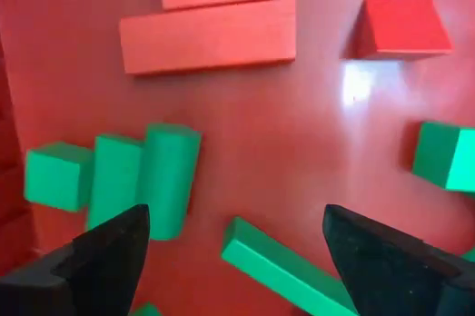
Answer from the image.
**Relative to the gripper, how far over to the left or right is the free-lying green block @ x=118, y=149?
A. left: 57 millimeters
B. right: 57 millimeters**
A

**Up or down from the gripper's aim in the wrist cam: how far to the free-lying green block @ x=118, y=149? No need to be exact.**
Up: 12 millimeters.

